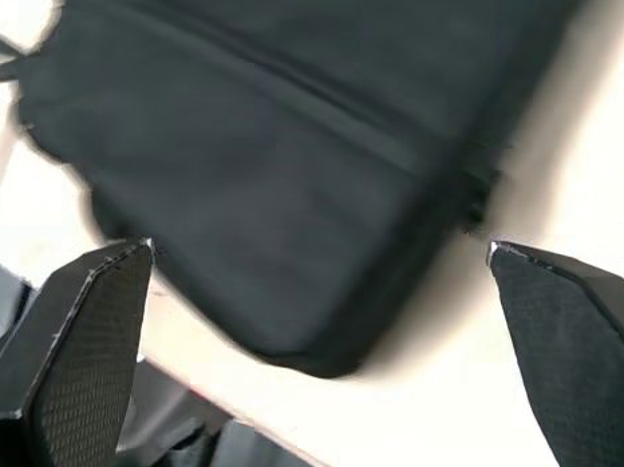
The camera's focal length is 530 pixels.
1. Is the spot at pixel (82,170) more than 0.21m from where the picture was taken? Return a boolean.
true
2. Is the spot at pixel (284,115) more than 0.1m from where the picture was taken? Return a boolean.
true
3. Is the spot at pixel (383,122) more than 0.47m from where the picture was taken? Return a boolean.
false
